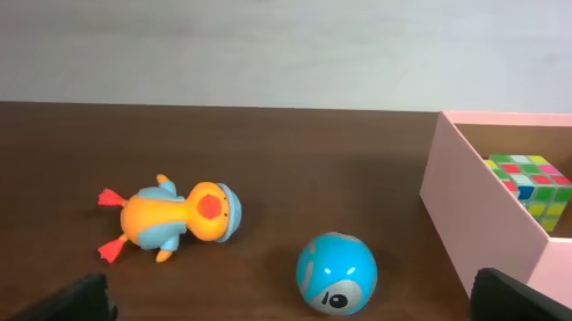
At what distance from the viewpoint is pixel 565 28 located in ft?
1.80

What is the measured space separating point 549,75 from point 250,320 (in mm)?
602

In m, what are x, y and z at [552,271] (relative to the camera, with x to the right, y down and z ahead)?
(0.159, 0.066, 0.218)

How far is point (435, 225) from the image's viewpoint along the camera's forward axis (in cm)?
37.2

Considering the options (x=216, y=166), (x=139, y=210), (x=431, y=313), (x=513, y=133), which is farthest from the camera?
(x=216, y=166)

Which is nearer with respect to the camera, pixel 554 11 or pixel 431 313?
pixel 431 313

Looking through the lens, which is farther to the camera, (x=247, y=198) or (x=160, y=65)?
(x=160, y=65)

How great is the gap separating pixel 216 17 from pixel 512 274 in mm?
492

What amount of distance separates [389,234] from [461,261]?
0.232 feet

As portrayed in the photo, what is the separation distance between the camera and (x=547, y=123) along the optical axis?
36.7 centimetres

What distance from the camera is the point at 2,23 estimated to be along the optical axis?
1.856 ft

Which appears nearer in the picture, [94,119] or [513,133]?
[513,133]

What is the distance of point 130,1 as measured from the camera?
0.55 m

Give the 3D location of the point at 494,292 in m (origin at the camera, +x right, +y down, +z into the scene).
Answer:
(0.048, 0.030, 0.084)

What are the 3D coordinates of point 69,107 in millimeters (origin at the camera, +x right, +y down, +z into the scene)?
(-349, -86, 611)

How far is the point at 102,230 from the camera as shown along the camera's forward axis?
363 millimetres

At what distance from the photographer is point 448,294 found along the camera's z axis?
302mm

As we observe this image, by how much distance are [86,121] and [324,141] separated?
357mm

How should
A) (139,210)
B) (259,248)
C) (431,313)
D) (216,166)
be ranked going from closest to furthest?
(431,313)
(139,210)
(259,248)
(216,166)

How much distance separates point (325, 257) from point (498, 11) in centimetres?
49.1

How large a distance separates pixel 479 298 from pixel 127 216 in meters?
0.29

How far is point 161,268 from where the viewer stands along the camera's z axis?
324 millimetres

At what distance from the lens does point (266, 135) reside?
0.54 meters
